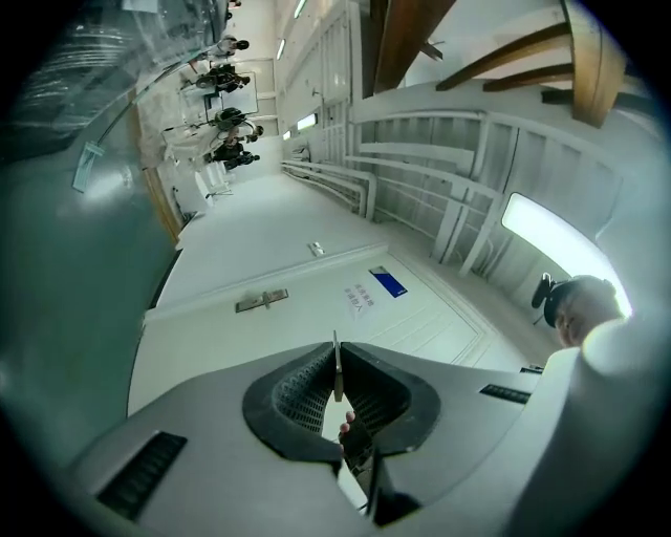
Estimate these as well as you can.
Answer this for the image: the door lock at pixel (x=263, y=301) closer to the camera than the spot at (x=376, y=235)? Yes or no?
Yes
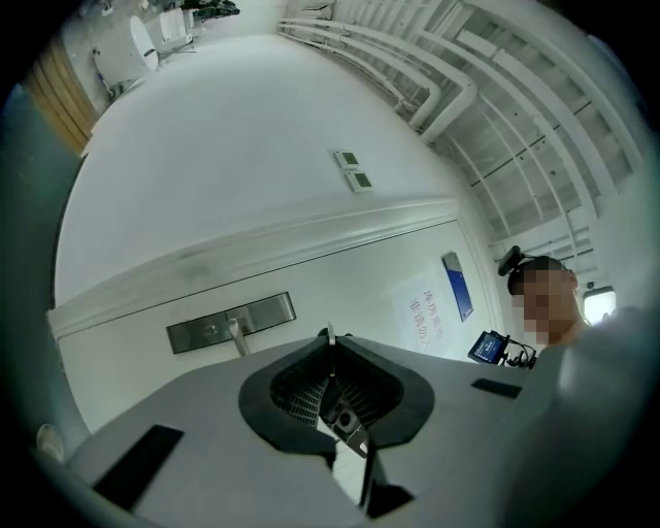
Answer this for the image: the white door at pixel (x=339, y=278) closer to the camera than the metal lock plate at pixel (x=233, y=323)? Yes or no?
No
